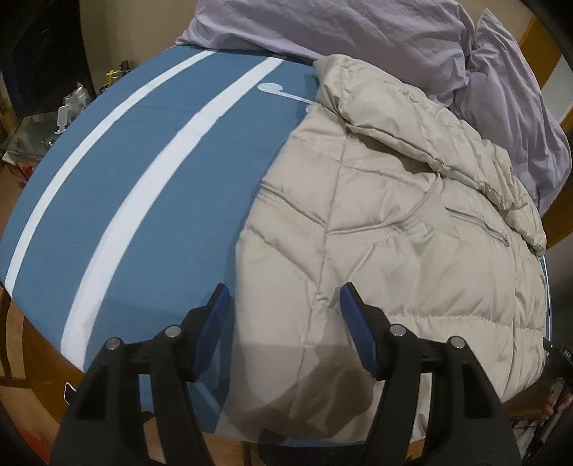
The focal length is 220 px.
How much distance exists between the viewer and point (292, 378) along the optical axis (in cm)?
8.7

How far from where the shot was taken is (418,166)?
7.17 inches

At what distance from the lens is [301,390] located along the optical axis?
8.5 cm

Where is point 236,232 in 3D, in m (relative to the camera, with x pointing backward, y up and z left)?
(-0.150, 0.001, 0.034)

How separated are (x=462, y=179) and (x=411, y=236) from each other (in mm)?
129

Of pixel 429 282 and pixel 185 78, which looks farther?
pixel 185 78

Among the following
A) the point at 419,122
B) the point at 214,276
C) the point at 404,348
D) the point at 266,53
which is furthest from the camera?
the point at 266,53

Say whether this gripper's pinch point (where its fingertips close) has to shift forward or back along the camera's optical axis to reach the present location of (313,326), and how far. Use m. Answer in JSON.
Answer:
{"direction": "back", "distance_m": 0.030}

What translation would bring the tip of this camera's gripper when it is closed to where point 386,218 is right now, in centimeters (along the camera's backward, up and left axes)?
(-1.1, 4.6, -7.1)

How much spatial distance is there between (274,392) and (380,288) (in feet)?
0.272

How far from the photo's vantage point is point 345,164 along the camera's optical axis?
0.162 m

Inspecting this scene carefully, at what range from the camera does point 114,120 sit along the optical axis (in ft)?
0.586

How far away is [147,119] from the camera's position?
0.609ft

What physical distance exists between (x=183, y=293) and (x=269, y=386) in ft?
0.255

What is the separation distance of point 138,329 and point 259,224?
0.346 feet

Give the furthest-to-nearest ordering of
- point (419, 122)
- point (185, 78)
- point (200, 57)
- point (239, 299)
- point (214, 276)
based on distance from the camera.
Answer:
point (200, 57) > point (185, 78) > point (419, 122) > point (214, 276) > point (239, 299)

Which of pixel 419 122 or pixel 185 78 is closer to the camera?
pixel 419 122

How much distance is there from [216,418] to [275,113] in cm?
27.7

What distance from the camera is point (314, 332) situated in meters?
0.099

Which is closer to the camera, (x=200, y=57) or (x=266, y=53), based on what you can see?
(x=200, y=57)

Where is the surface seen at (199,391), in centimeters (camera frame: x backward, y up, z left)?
(-9.8, -9.2, 5.0)

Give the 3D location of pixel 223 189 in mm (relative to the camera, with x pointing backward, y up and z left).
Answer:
(-163, 35, 48)

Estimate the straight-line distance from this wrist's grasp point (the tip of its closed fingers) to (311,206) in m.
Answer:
0.055

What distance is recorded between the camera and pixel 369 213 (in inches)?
5.57

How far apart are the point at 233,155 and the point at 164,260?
0.106m

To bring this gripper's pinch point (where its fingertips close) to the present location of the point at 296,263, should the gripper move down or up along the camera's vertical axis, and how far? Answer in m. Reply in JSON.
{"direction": "up", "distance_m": 0.020}

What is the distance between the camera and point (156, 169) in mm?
161
